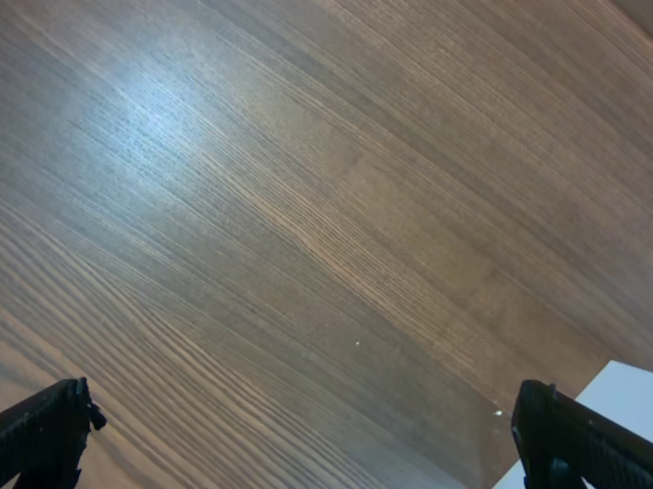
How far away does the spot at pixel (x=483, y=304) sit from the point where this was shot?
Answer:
About 42.3 centimetres.
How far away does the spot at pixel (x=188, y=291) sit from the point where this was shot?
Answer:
About 37.6 centimetres.
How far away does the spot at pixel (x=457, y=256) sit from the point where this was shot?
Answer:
About 41.9 centimetres.
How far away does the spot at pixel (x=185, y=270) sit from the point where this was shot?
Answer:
About 37.5 centimetres.
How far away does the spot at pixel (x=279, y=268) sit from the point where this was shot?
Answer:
About 39.0 centimetres.
